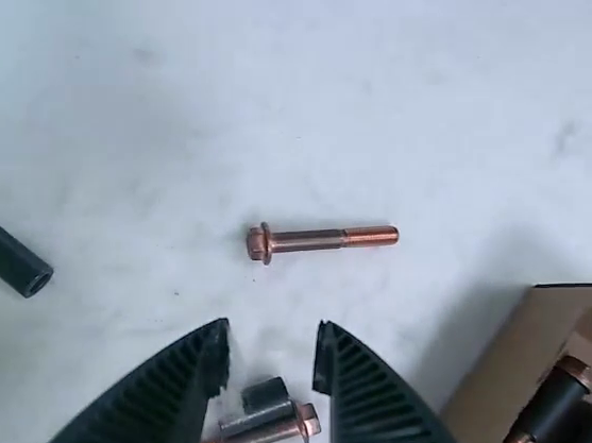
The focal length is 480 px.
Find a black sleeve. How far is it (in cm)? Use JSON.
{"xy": [267, 398], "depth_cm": 21.1}
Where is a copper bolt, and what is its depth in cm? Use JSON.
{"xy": [258, 433], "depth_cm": 21.3}
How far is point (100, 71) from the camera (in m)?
0.226
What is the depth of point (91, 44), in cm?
22.6
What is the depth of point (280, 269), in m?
0.228
